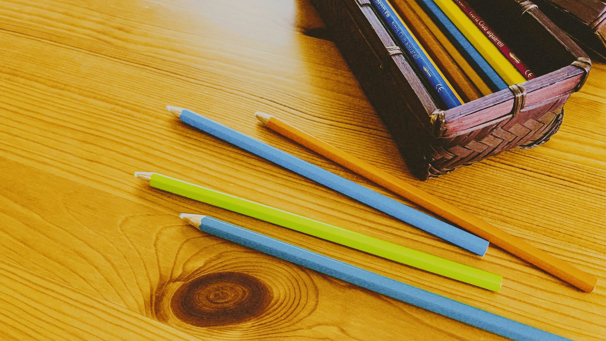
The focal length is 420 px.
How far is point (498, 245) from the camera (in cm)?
17.5
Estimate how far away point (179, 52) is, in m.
0.22
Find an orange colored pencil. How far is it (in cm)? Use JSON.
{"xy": [437, 206], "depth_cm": 17.9}
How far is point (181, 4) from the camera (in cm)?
23.9
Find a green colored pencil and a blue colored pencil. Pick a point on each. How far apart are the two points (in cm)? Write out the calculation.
Green colored pencil: at (328, 232), depth ≈ 17.4 cm
Blue colored pencil: at (336, 181), depth ≈ 18.4 cm
Gap across the image ≈ 2.1 cm
Depth gap = 18.4 - 17.4 = 1.0 cm
Total distance = √(gap across the image² + depth gap²) = √(2.1² + 1.0²) = 2.3 cm
